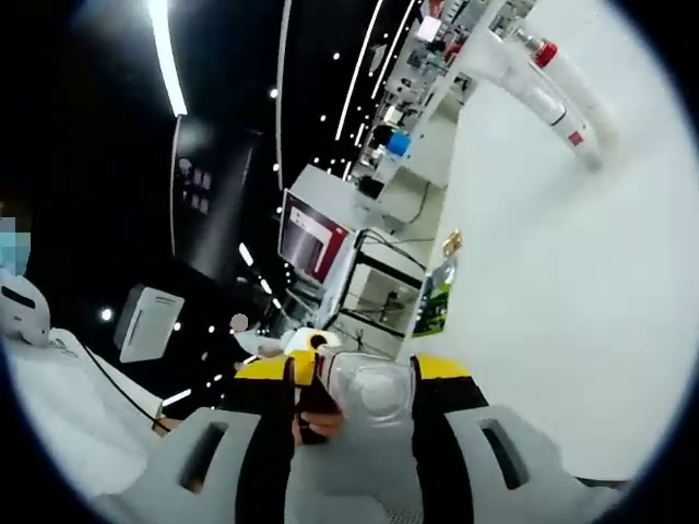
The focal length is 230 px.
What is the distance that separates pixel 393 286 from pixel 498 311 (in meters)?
1.923

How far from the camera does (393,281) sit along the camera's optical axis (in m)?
2.096

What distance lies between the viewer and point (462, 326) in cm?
30.1

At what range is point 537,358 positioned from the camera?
151 millimetres

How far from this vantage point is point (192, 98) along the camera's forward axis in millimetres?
1434

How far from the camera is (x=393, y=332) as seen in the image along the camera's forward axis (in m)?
1.566

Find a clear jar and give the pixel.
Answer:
[371,386]

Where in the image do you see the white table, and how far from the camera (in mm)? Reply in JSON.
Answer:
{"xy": [547, 306], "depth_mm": 169}

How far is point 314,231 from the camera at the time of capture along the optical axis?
2.234 feet

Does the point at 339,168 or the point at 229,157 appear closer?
the point at 229,157

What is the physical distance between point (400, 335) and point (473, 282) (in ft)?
4.466

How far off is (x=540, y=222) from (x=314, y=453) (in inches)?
16.44

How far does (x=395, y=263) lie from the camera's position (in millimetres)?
2071

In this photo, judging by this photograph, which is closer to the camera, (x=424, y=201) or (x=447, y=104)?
(x=447, y=104)

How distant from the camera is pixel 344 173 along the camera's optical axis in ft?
17.623

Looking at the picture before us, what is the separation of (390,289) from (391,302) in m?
0.134

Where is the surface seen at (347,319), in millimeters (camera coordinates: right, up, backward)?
(-28, -471, -1740)

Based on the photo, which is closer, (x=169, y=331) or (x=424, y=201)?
(x=169, y=331)

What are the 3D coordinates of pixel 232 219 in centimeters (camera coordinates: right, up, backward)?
(-37.7, 12.1, -65.6)
